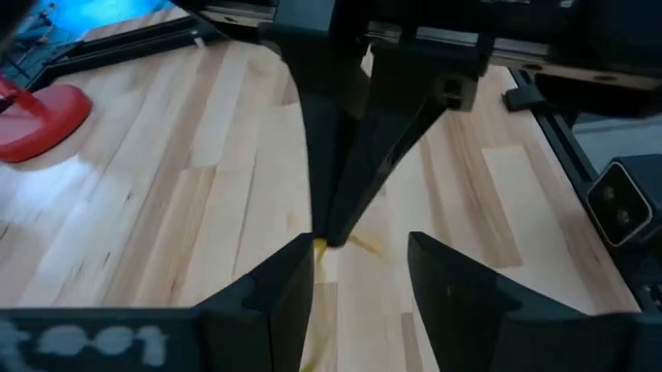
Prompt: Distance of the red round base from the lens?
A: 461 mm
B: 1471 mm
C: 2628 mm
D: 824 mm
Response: A

